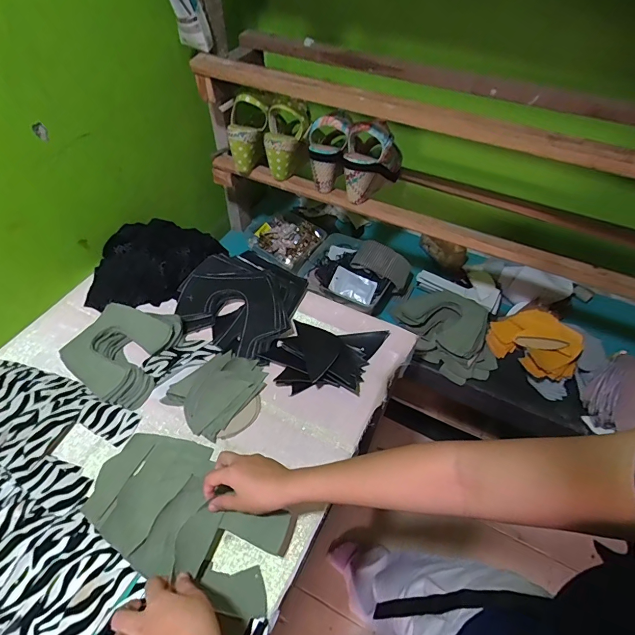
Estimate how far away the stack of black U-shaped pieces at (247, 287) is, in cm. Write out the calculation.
Edges: (184, 281), (291, 330)
Real size ≈ 22.0 cm
Apparent size = √((291 - 184)² + (330 - 281)²) = 118 px
Focal length ≈ 400 px
Depth = focal length · real size / apparent size = 400 · 22.0 / 118 = 74.6 cm
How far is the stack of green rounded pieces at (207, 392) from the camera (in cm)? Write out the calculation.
Edges: (187, 424), (261, 366)
Real size ≈ 15.0 cm
Apparent size = √((261 - 187)² + (424 - 366)²) = 94 px
Depth = focal length · real size / apparent size = 400 · 15.0 / 94 = 63.8 cm
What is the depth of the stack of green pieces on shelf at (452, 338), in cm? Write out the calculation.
Edges: (394, 317), (489, 317)
Real size ≈ 20.6 cm
Apparent size = 489 - 394 = 95 px
Depth = focal length · real size / apparent size = 400 · 20.6 / 95 = 86.7 cm
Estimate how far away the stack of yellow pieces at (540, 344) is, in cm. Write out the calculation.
Edges: (492, 321), (576, 367)
Real size ≈ 20.1 cm
Apparent size = √((576 - 492)² + (367 - 321)²) = 96 px
Depth = focal length · real size / apparent size = 400 · 20.1 / 96 = 83.8 cm
